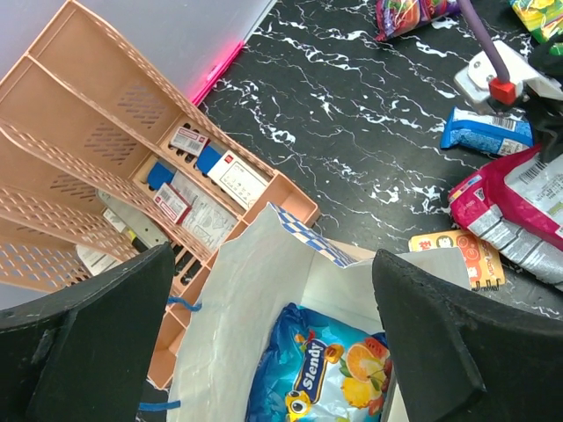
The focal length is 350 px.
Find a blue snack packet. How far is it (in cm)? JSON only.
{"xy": [323, 369], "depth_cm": 42.2}
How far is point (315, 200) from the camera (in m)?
0.544
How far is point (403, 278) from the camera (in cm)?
11.2
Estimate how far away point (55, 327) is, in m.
0.071
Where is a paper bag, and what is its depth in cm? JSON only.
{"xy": [280, 263], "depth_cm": 40.8}
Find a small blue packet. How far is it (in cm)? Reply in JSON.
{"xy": [486, 134], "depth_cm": 47.6}
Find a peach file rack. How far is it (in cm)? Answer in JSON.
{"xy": [81, 131], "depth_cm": 49.2}
